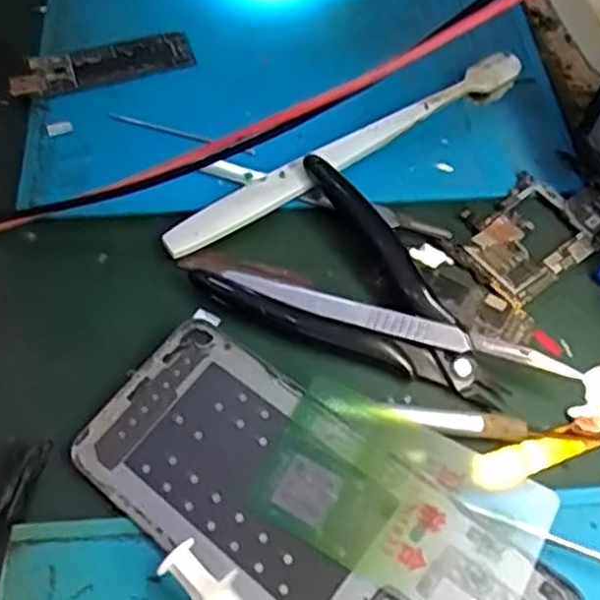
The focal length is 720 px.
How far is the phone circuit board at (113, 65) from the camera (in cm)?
36.0
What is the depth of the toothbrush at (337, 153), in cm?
31.7
